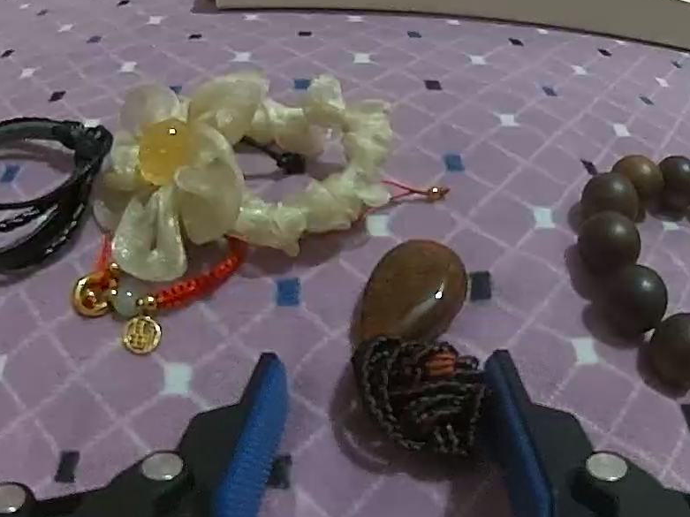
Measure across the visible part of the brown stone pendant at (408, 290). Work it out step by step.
Real size: about 2.6 cm
Edges: (363, 291), (467, 289)
Size in the image = sqrt((467 - 363)^2 + (291 - 289)^2) = 104 px
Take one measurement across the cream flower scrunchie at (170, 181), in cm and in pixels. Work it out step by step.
Real size: about 4.4 cm
Edges: (230, 75), (253, 243)
Size in the image = sqrt((253 - 230)^2 + (243 - 75)^2) = 170 px
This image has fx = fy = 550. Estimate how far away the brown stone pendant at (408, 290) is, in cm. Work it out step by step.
Distance from the camera = focal length * real size / size in the image = 550 * 2.6 / 104 = 13.8 cm
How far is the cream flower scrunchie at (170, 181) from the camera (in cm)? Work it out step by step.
Distance from the camera = focal length * real size / size in the image = 550 * 4.4 / 170 = 14.2 cm
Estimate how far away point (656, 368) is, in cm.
13.0
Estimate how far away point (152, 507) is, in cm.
6.8
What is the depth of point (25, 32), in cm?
24.2
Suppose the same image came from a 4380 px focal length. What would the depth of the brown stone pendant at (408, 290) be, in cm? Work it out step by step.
Distance from the camera = focal length * real size / size in the image = 4380 * 2.6 / 104 = 109.5 cm
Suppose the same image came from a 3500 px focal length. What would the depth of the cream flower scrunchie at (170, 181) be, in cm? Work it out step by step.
Distance from the camera = focal length * real size / size in the image = 3500 * 4.4 / 170 = 90.6 cm
